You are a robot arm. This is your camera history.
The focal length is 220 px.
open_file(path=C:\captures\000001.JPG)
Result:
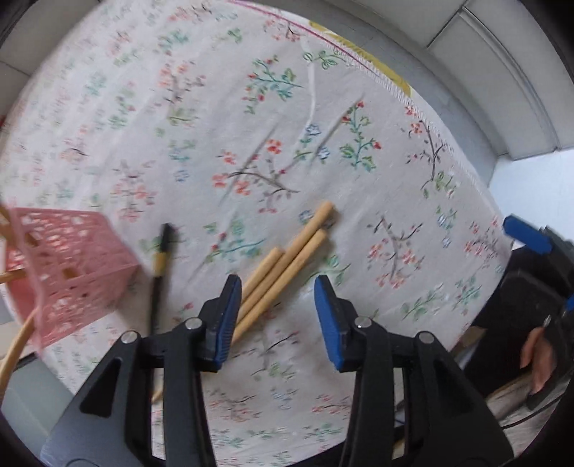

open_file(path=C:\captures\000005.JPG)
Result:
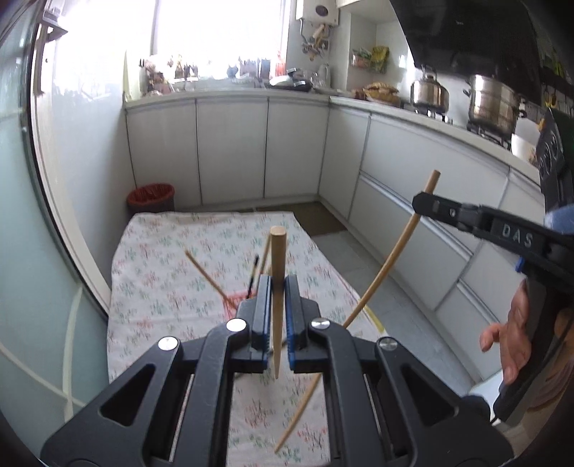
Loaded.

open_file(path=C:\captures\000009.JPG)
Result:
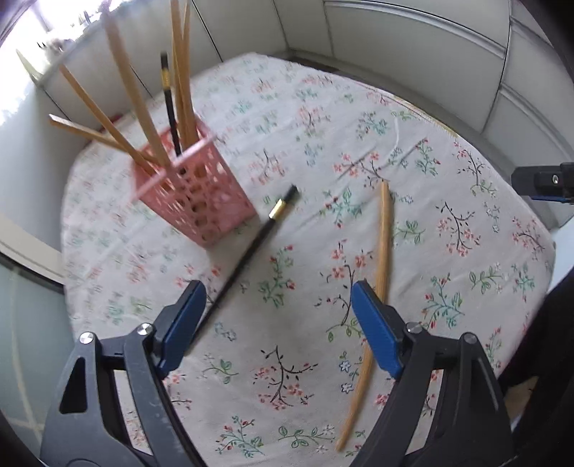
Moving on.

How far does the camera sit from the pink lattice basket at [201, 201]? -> Around 0.171 metres.
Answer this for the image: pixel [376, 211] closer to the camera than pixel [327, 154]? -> Yes
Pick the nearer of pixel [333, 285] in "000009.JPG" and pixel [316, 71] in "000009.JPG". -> Closer: pixel [333, 285] in "000009.JPG"
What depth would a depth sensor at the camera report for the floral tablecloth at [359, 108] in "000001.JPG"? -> Roughly 0.146 metres.
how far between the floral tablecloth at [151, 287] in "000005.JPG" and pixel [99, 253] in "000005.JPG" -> I get 0.305 metres.
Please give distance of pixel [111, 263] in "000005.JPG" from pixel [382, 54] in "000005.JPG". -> 2.100 metres
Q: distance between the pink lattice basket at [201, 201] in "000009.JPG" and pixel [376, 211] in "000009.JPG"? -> About 0.145 metres.
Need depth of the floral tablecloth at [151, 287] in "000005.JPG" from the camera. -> Looks like 0.486 metres.
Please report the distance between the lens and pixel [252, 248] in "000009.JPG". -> It's 0.189 metres away.
